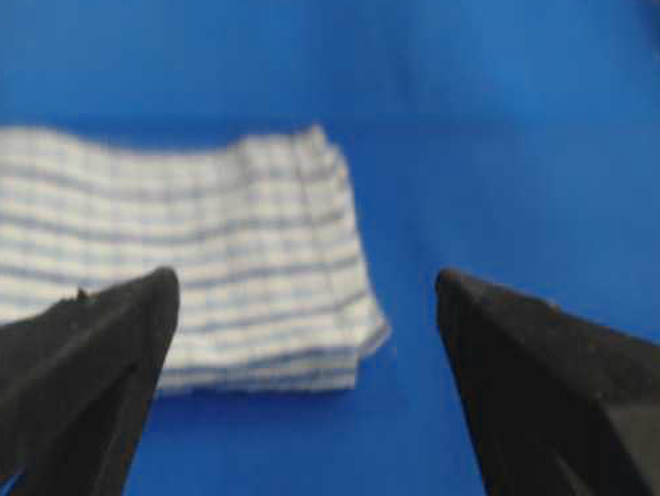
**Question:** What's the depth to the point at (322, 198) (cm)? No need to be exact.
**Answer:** That's 41cm.

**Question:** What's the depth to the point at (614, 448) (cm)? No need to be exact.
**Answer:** That's 9cm.

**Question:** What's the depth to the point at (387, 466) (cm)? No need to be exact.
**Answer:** That's 34cm.

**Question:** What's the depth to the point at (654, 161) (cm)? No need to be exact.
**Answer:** That's 47cm.

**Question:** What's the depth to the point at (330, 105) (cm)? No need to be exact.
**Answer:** That's 47cm.

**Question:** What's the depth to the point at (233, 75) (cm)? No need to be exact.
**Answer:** That's 47cm.

